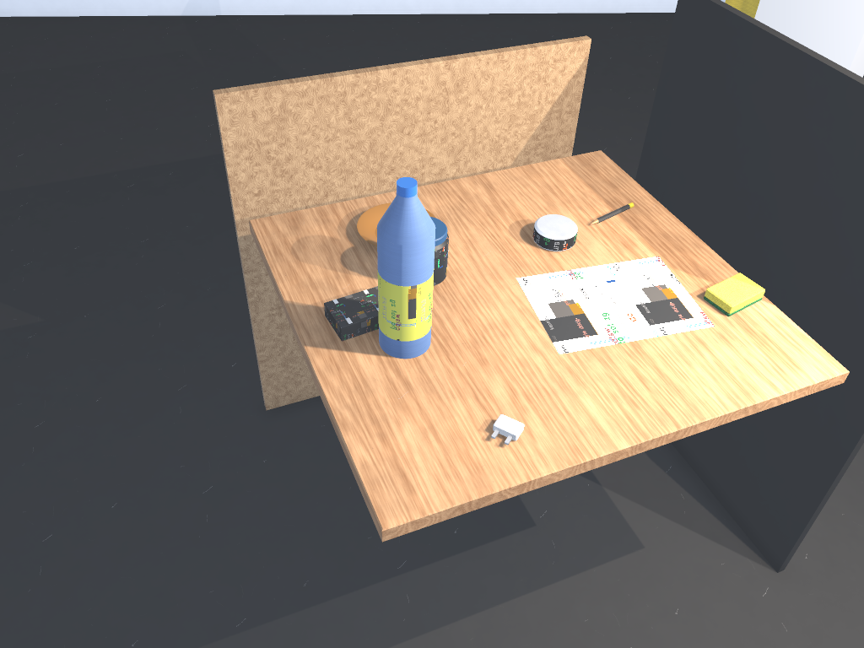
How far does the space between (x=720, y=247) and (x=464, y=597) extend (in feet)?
3.150

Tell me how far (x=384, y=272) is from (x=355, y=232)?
1.270 feet

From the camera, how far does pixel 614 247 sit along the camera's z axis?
1.548 metres

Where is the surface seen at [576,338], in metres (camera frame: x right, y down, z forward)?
(0.249, 0.025, 1.346)

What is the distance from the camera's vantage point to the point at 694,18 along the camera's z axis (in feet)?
5.345

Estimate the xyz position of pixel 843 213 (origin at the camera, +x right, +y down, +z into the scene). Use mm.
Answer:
(736, -199, 1402)

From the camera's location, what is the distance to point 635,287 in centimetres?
145.7

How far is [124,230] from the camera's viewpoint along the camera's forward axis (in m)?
2.722

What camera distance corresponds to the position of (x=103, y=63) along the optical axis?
12.157 feet

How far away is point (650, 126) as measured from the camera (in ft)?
6.069

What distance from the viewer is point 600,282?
4.804ft

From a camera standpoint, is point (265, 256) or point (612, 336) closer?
point (612, 336)

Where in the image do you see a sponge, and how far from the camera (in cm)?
[734, 294], 141.0 cm

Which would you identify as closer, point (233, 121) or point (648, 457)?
point (233, 121)

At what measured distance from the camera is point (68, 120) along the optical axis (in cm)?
329.1

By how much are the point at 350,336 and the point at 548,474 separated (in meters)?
0.411

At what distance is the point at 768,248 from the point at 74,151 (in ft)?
8.668

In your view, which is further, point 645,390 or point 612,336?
point 612,336
